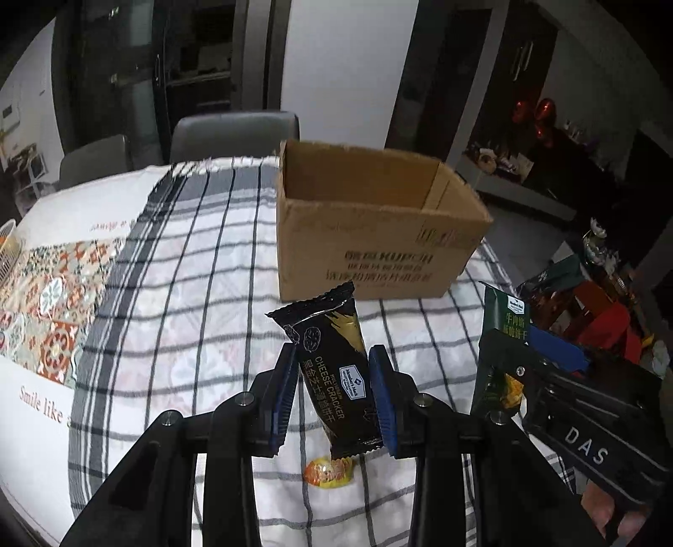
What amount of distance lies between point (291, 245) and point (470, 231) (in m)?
0.191

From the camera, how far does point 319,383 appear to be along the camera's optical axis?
0.373ft

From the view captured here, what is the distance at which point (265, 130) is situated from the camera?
0.579 metres

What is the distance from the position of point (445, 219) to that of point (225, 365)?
277mm

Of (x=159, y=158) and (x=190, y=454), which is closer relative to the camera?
(x=190, y=454)

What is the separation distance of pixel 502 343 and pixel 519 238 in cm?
250.5

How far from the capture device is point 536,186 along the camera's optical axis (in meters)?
1.982

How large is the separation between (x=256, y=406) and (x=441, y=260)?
266 millimetres

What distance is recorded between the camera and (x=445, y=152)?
2407 mm

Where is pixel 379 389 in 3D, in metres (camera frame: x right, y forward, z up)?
(0.018, 0.094, -0.041)

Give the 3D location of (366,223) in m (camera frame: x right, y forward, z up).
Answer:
(0.031, 0.229, 0.057)

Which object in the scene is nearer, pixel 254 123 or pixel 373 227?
pixel 373 227

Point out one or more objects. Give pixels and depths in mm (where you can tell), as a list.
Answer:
- checked tablecloth (177,327): 275 mm
- open cardboard box (370,236): 243 mm
- patterned runner (46,294)
- black cheese cracker packet (332,370): 114 mm
- small yellow-orange wrapped candy (330,471): 191 mm

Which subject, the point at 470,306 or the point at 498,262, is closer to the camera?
the point at 470,306

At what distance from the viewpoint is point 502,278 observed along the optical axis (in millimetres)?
410

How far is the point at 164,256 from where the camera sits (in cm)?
34.4

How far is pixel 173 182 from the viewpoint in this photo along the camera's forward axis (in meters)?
0.481

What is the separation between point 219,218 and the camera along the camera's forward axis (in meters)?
0.412
